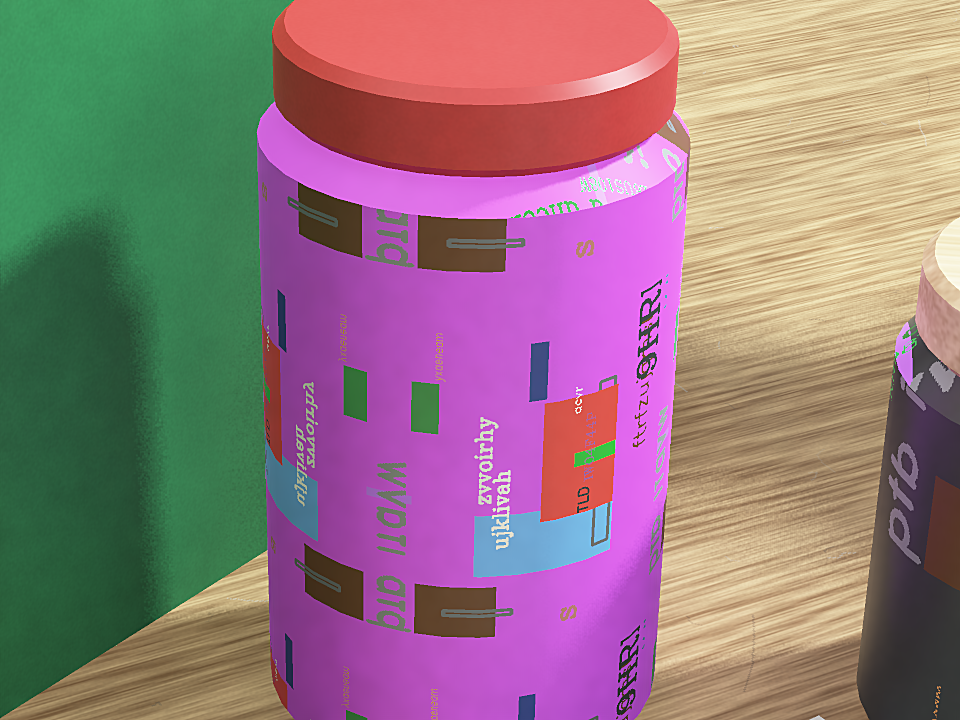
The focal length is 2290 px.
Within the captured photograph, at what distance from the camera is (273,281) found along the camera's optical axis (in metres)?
0.390

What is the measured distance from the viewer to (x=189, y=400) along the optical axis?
454 mm

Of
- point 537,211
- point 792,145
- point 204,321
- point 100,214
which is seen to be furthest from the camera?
point 792,145

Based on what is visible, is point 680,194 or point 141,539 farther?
point 141,539

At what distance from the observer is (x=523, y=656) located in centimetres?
40.2

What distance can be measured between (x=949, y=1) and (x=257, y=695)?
479mm

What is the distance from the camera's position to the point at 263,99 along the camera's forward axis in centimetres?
44.5

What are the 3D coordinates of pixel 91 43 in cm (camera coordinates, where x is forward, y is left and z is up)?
(40.2, 6.8, 5.6)

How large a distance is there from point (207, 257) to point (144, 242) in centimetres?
1.9

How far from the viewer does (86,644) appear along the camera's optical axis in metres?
0.450

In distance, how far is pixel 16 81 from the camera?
0.390 metres

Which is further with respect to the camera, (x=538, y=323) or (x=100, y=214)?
(x=100, y=214)

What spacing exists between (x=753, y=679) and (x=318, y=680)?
0.299ft

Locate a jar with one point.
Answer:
(469, 354)

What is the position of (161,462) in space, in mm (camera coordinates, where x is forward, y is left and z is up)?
(452, 63, -20)

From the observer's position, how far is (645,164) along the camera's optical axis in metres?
0.375

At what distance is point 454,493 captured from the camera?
385 mm

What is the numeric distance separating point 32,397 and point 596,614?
0.359 ft
